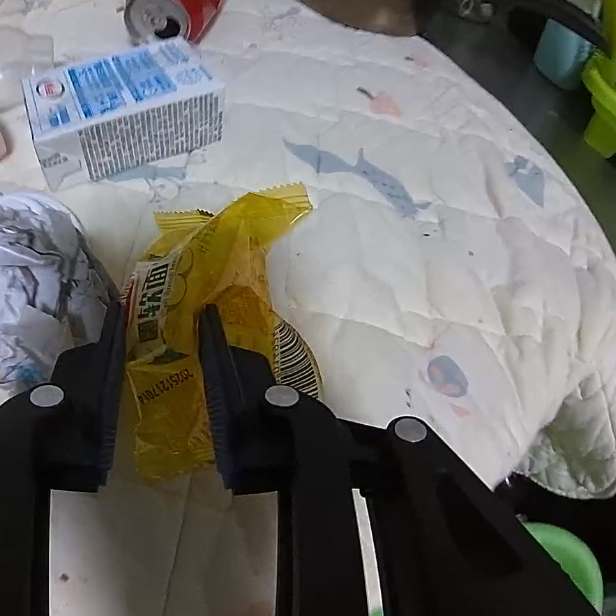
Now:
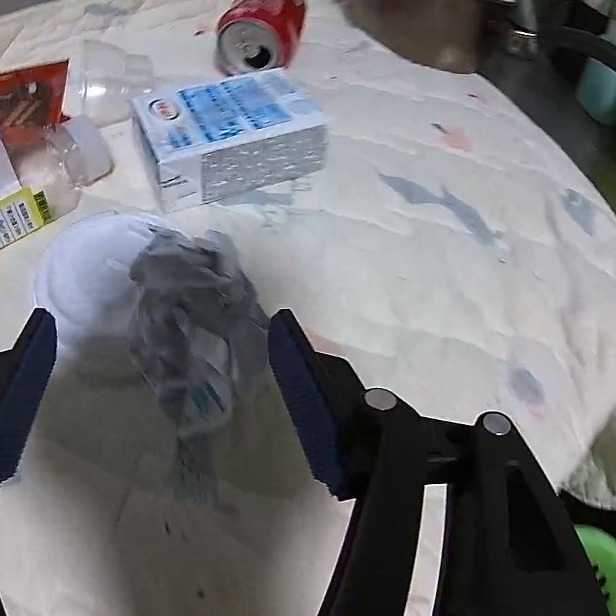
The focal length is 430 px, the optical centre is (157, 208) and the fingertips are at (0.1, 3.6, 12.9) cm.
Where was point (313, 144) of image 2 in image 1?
[205, 114]
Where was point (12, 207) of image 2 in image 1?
out of view
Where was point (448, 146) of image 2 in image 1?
[374, 111]
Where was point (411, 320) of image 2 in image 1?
[308, 301]
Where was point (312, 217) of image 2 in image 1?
[204, 190]
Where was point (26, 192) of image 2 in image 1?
out of view
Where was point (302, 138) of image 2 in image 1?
[189, 108]
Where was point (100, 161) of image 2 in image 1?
out of view
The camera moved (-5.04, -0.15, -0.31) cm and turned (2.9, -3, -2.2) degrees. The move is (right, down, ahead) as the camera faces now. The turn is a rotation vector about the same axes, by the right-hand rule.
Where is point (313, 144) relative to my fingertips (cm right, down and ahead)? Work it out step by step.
Match in image 1: (205, 114)
Lens distortion: too large to triangulate
Depth: about 23.8 cm
Right of the camera: about 9.1 cm
Down from the camera: about -3.7 cm
From the fingertips = (right, down, depth) - fingertips = (9.1, -3.7, 23.8) - (0.1, 3.6, 12.9) = (9.0, -7.3, 10.9) cm
Would closing now pinch that exact spot? no
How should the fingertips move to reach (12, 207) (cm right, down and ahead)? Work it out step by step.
Match in image 1: out of view, so can't triangulate
Depth: about 22.5 cm
Right of the camera: about -7.9 cm
Down from the camera: about -0.1 cm
From the fingertips = (right, down, depth) - fingertips = (-7.9, -0.1, 22.5) - (0.1, 3.6, 12.9) = (-8.0, -3.7, 9.6) cm
Would closing now pinch that exact spot? no
